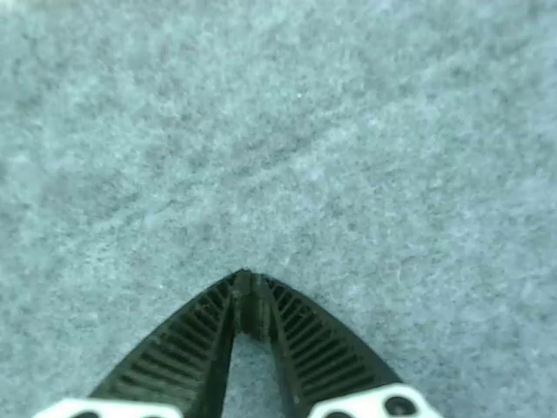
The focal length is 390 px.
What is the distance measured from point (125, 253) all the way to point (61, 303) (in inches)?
1.06

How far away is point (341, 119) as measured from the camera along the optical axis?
11.0 cm

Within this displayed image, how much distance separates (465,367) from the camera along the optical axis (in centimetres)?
11.5

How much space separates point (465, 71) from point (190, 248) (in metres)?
0.092

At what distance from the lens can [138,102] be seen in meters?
0.114

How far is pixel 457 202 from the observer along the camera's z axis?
110 millimetres

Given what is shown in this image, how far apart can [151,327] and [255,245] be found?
42 millimetres

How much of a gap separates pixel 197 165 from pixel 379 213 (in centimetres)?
5.5

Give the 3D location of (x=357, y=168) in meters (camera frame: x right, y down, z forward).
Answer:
(0.020, -0.012, 0.111)

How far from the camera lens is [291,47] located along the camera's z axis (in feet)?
0.358

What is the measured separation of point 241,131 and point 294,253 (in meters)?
0.039

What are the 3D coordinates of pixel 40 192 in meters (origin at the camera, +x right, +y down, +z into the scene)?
(-0.075, -0.005, 0.120)

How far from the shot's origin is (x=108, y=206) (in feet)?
0.389

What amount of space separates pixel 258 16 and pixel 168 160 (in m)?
0.048

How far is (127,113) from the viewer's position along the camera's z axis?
0.376ft

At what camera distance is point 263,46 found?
0.110 m

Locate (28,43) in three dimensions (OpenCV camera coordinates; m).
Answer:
(-0.076, -0.049, 0.115)

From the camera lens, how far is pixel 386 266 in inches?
4.46
